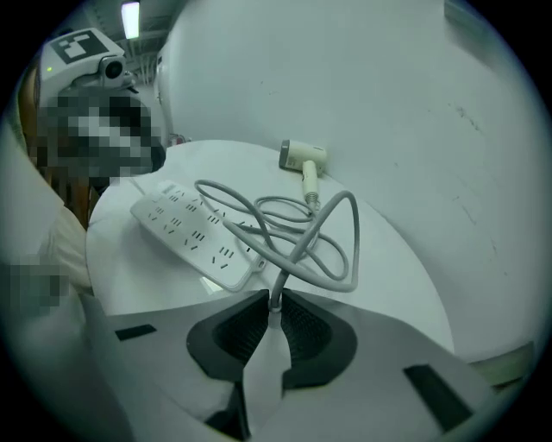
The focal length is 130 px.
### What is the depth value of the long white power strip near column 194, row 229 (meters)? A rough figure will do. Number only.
0.15

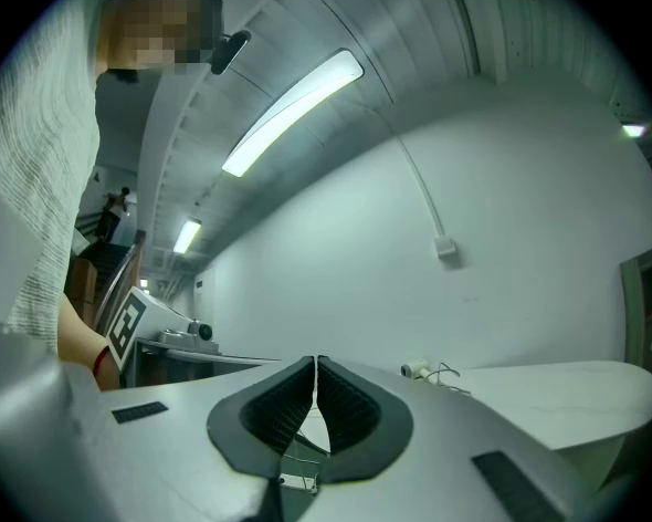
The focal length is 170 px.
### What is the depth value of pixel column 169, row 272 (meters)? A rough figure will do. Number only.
2.82

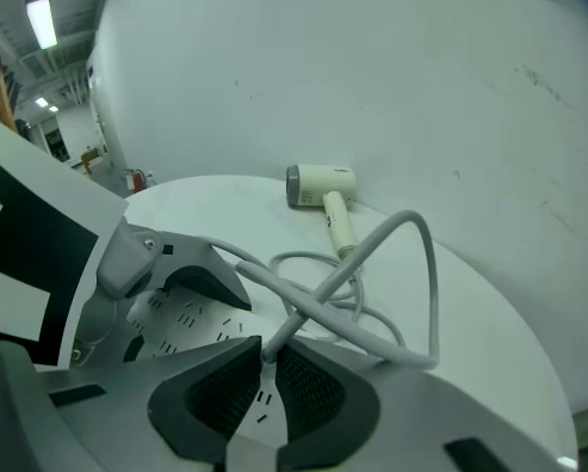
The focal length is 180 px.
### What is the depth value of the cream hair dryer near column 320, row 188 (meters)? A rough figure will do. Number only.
0.30

